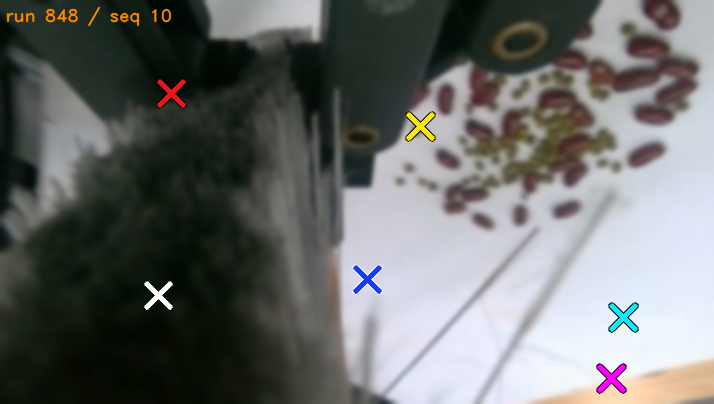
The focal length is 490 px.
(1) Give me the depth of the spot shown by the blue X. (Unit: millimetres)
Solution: 385
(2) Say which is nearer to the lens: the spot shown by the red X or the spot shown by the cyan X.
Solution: spot shown by the red X
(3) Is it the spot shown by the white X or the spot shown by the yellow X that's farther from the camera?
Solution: spot shown by the yellow X
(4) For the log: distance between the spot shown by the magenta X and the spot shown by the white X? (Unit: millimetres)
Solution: 468
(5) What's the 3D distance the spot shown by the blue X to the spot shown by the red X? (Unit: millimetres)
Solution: 327
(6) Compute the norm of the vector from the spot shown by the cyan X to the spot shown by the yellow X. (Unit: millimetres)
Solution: 220
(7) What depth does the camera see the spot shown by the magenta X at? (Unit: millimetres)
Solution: 423
